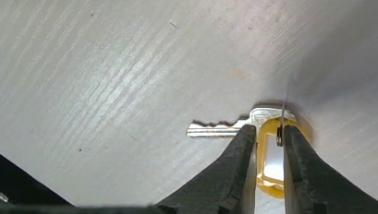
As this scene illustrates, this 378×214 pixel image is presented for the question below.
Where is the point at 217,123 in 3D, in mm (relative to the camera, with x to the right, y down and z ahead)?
(13, 7, 176)

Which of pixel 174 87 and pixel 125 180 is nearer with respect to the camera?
pixel 174 87

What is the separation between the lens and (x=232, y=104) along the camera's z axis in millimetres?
166

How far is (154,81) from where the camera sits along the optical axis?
17.6 centimetres

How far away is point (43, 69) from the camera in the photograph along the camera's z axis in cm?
20.0

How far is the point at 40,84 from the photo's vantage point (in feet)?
0.680

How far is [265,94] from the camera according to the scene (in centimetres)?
15.6

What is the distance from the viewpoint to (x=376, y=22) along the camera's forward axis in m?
0.119

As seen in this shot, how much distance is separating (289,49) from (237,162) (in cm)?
5.6

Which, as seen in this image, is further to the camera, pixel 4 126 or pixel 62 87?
pixel 4 126

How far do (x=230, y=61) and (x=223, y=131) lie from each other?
37 millimetres

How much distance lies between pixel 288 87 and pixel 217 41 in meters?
0.032

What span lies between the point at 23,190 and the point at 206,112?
0.581 ft

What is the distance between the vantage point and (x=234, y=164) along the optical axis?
0.101 m

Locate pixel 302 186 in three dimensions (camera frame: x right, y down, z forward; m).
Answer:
(0.025, 0.017, 0.085)

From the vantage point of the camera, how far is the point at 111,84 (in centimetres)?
18.8

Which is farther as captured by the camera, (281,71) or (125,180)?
(125,180)
